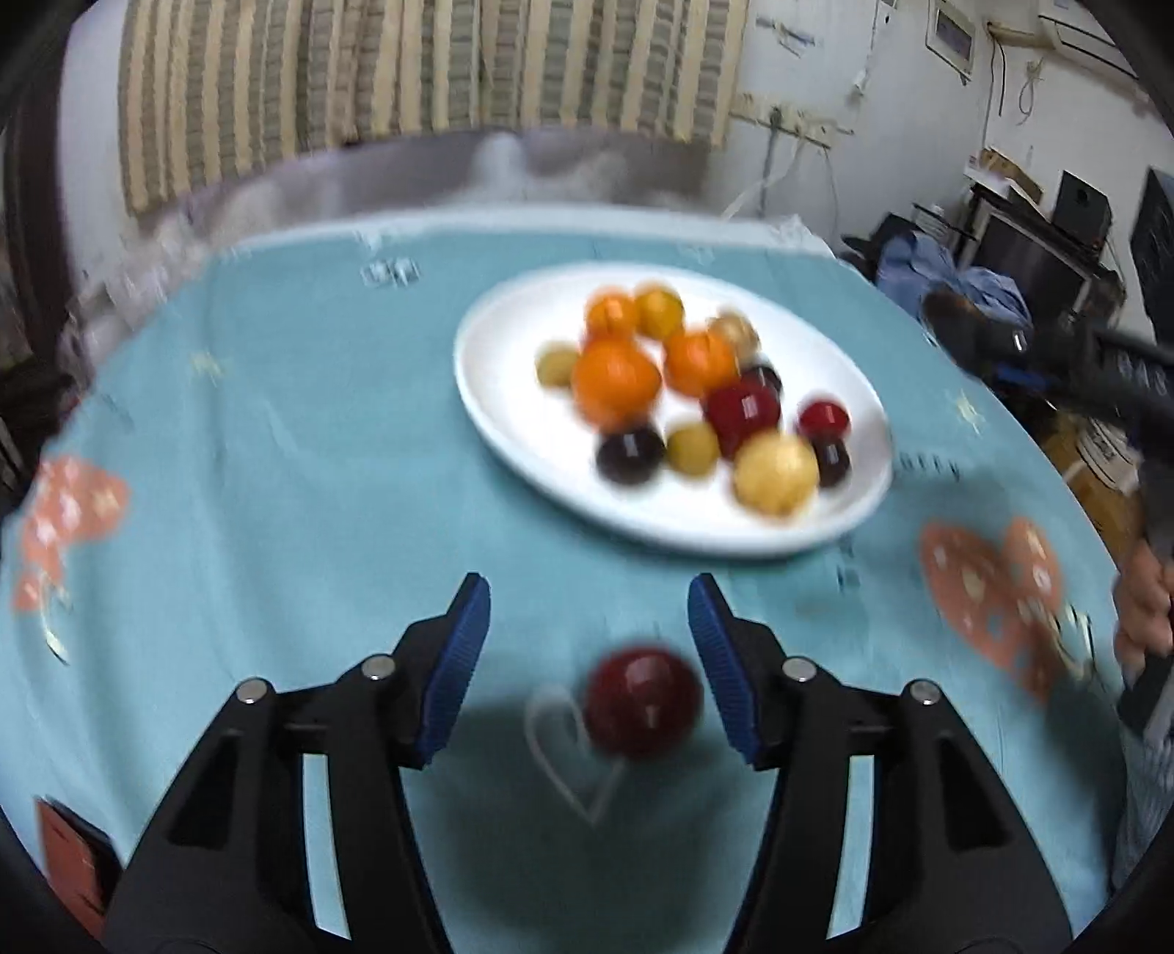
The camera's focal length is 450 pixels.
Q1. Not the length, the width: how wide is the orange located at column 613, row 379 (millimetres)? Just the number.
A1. 41

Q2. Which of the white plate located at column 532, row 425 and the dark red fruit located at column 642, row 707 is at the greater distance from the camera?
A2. white plate

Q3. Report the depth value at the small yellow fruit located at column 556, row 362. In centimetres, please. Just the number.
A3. 23.7

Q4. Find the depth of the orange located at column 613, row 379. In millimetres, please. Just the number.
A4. 207

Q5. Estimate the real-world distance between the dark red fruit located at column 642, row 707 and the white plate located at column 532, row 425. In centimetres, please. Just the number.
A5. 15.1

